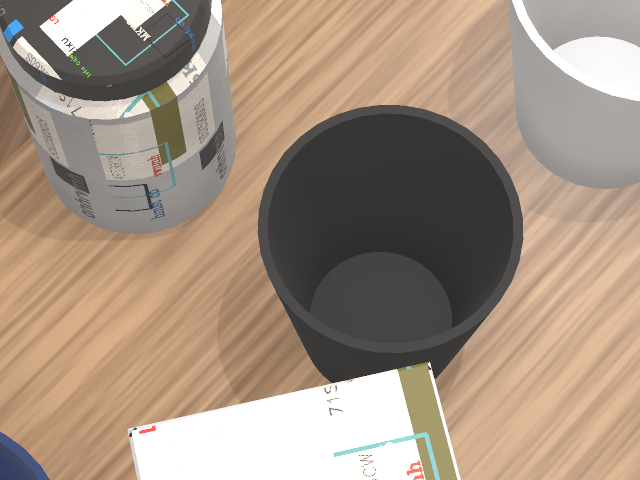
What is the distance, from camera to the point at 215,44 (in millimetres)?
538

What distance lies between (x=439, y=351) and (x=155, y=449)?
0.531 ft

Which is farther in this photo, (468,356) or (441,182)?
(468,356)

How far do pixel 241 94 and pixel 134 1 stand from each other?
5.11 inches

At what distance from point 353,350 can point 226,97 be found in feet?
0.361

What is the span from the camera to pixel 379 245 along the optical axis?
61.7 centimetres

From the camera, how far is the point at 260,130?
64.2 cm

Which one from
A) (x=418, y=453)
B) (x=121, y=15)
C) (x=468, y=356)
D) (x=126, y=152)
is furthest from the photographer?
(x=468, y=356)

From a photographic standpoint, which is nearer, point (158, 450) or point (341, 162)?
point (158, 450)

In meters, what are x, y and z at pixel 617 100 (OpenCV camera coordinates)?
(0.091, -0.043, 0.537)

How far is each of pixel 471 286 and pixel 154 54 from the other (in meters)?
0.139

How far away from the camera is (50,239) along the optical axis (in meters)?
0.627

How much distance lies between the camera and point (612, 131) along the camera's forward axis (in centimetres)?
56.7

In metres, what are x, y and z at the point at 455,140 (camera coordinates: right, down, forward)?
(0.042, -0.031, 0.542)

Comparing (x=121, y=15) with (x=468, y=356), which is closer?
(x=121, y=15)

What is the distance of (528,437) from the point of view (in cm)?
60.2

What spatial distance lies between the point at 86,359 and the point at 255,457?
0.239 m

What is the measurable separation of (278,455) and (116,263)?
9.93 inches

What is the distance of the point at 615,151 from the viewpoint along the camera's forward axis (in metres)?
0.587

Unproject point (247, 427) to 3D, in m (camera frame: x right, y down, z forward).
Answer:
(-0.016, 0.041, 0.385)

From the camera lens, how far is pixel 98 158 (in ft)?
1.833

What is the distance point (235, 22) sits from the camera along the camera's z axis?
0.658 meters

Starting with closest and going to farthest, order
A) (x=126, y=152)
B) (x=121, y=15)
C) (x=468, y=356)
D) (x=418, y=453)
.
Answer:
(x=418, y=453) < (x=121, y=15) < (x=126, y=152) < (x=468, y=356)
